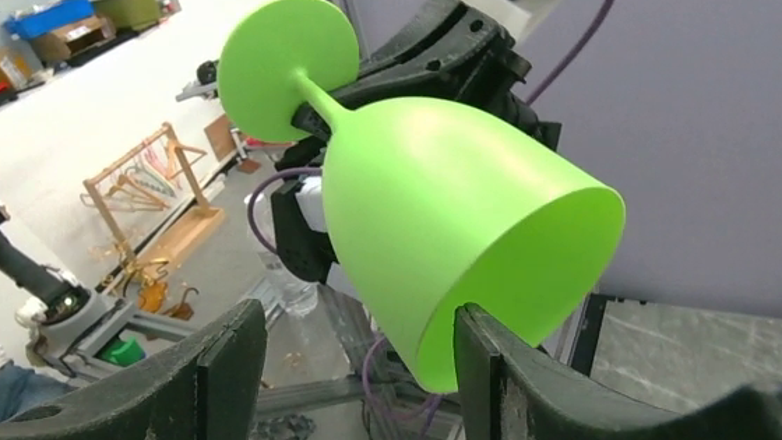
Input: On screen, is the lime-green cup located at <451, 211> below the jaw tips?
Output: no
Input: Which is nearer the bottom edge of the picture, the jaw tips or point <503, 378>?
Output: point <503, 378>
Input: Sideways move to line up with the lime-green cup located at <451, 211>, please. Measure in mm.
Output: 22 millimetres to the right
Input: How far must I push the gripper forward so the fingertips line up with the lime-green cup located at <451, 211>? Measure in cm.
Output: 1.8 centimetres
